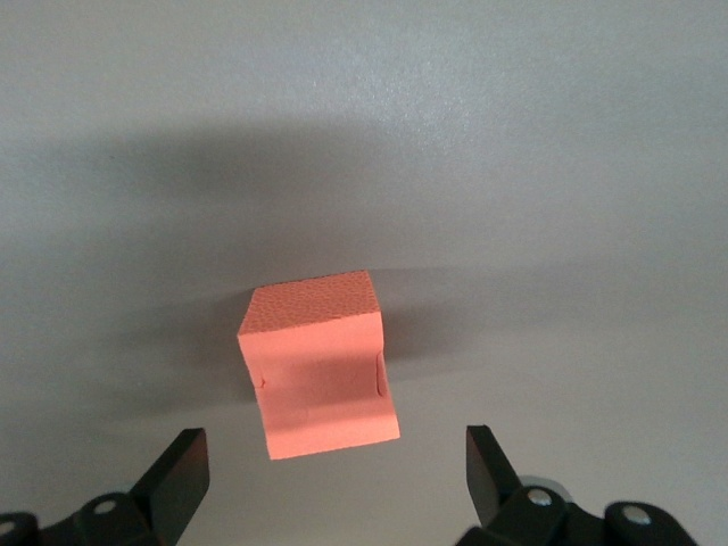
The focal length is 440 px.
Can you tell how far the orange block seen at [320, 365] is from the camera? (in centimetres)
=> around 18.5 centimetres
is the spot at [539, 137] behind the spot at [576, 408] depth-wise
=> no
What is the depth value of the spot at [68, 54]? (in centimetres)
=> around 18.6 centimetres
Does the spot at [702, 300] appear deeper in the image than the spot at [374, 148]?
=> yes
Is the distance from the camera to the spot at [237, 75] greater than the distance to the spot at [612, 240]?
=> no
